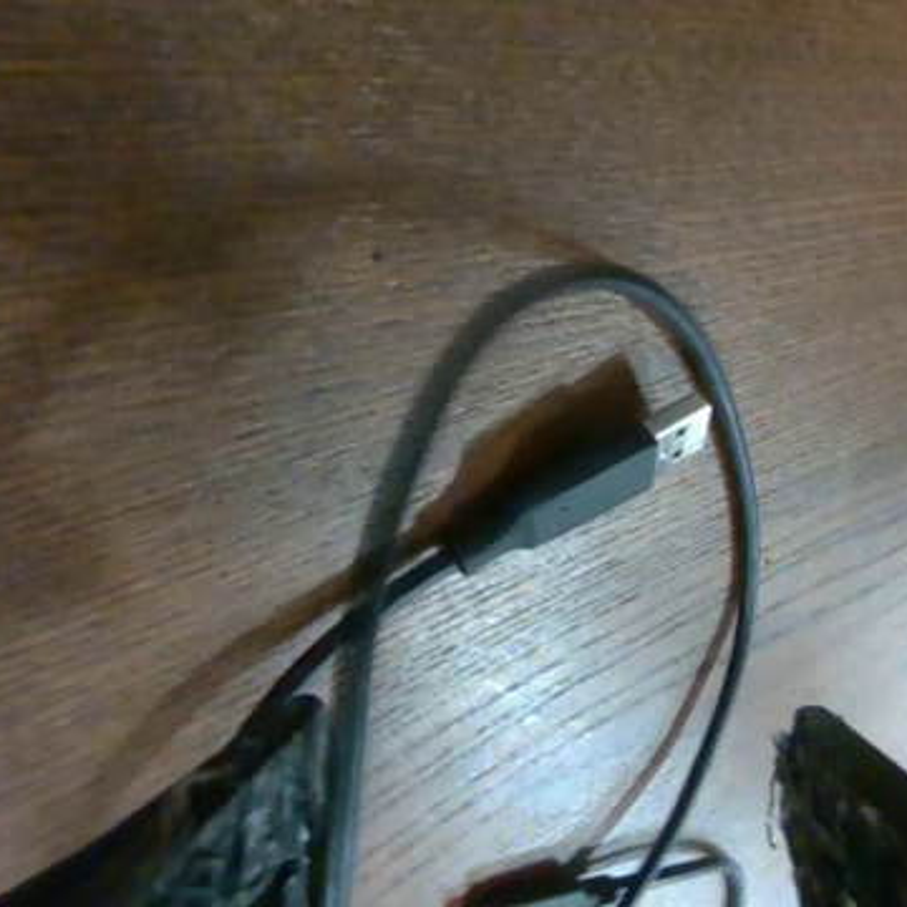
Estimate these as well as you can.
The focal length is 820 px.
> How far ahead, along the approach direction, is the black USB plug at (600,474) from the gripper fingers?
5.0cm or so.
